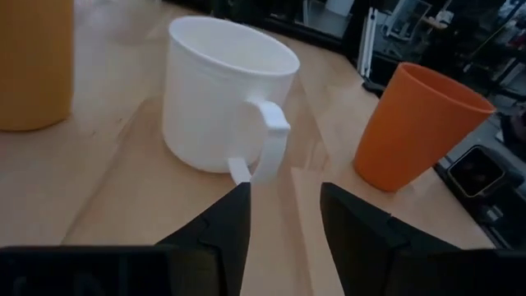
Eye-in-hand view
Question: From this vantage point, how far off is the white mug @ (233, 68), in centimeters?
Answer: 14.0cm.

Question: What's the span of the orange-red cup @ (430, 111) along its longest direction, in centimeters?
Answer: My estimate is 11.5cm.

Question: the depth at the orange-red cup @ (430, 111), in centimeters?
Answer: Roughly 19.5cm from the viewpoint.

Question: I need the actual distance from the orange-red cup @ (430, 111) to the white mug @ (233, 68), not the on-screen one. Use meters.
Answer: About 0.150m.

